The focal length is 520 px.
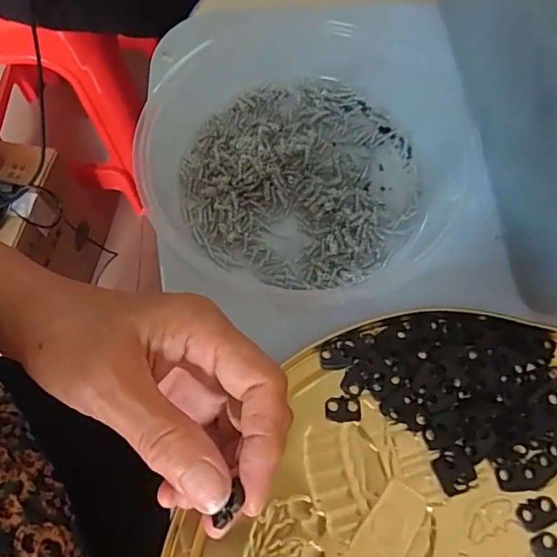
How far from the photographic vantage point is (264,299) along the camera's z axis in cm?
26.9

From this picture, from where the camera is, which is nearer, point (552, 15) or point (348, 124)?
point (552, 15)

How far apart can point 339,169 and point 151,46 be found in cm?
104.0

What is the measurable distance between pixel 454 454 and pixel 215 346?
14.5 cm

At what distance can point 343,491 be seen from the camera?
0.877 feet

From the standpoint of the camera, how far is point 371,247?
0.31m

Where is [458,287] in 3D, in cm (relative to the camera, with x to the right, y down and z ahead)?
(9.9, 0.4, 29.7)

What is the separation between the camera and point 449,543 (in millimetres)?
260

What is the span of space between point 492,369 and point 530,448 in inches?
1.62

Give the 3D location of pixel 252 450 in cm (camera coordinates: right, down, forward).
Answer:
(-1.0, 6.2, 19.3)

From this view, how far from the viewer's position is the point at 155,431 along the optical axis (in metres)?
0.19

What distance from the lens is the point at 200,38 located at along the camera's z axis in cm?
41.0

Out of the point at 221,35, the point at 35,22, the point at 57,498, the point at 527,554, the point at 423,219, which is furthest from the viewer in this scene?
the point at 35,22

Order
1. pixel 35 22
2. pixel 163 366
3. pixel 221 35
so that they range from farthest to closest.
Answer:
pixel 35 22
pixel 221 35
pixel 163 366

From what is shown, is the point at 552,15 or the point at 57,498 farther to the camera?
the point at 57,498

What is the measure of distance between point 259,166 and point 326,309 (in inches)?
4.05

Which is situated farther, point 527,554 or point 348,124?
point 348,124

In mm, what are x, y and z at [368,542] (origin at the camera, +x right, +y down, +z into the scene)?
(42, 125, 259)

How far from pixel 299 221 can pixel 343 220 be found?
0.03 meters

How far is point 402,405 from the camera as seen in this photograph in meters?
0.28

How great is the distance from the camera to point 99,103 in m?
0.86

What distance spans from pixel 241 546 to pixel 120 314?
13.5 cm

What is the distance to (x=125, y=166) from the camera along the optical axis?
0.98 m
